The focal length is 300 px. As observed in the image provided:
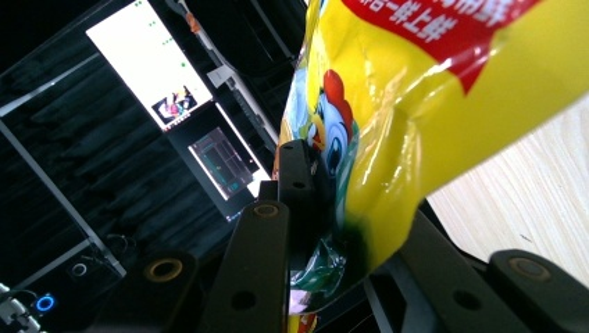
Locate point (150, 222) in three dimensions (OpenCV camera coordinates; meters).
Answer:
(-1.044, 0.416, 2.200)

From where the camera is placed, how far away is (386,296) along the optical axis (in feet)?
0.238

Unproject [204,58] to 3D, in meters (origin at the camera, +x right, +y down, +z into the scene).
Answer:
(-0.526, -0.642, 1.792)

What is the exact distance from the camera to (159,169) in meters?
2.193

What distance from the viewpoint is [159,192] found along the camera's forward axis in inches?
86.59

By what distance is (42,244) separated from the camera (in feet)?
6.852

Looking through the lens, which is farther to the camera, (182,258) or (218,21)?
(218,21)

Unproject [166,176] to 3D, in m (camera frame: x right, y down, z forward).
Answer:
(-0.929, 0.079, 2.199)

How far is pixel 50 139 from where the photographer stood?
7.014ft

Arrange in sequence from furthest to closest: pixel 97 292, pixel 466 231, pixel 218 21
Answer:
pixel 97 292 > pixel 218 21 > pixel 466 231

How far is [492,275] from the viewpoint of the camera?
62 millimetres

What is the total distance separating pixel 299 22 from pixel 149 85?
1.007 metres

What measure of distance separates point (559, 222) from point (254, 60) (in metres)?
1.179

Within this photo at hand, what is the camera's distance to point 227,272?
0.060 meters

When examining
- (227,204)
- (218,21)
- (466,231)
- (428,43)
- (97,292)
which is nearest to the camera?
(428,43)

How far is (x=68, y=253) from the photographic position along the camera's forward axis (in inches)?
82.28

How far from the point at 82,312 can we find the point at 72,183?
2.969ft

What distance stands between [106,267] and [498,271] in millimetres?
2517

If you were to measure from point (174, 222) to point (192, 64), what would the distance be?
114.9 cm

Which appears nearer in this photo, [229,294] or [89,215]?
[229,294]

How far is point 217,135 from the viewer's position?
6.007 feet

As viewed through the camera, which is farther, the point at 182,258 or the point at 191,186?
the point at 191,186

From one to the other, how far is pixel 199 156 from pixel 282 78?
2.648ft
